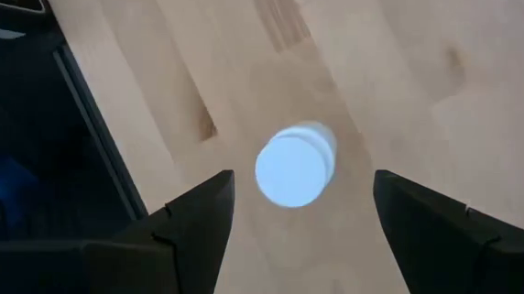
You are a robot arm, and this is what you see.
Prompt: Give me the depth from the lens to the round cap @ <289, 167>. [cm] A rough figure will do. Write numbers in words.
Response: Fourteen centimetres.

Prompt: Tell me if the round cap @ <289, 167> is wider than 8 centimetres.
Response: No.

